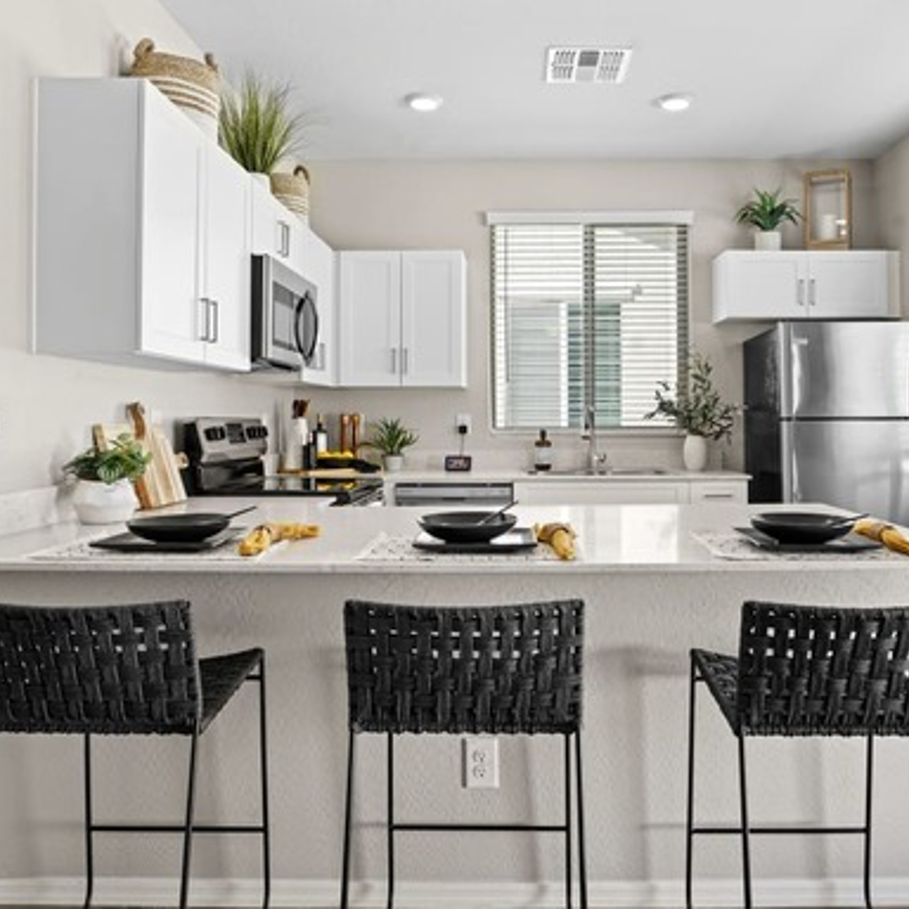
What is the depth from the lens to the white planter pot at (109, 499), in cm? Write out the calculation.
Edges: (71, 501), (139, 501)
True size parallel to the image plane: about 18.5 cm
Size in pixels = 139 - 71 = 68 px
Focal length: about 920 px
Depth = focal length * true size / size in pixels = 920 * 18.5 / 68 = 250.3 cm
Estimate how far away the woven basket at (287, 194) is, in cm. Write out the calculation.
Edges: (304, 166), (304, 222)
True size parallel to the image plane: about 24.0 cm
Size in pixels = 222 - 166 = 56 px
Depth = focal length * true size / size in pixels = 920 * 24.0 / 56 = 394.3 cm
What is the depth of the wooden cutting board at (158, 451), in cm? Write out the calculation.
Edges: (142, 402), (159, 509)
True size parallel to the image plane: about 36.8 cm
Size in pixels = sqrt((159 - 142)^2 + (509 - 402)^2) = 108 px
Depth = focal length * true size / size in pixels = 920 * 36.8 / 108 = 313.5 cm
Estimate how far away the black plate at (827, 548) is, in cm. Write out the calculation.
Edges: (741, 537), (880, 549)
True size parallel to the image plane: about 30.4 cm
Size in pixels = sqrt((880 - 741)^2 + (549 - 537)^2) = 140 px
Depth = focal length * true size / size in pixels = 920 * 30.4 / 140 = 199.8 cm
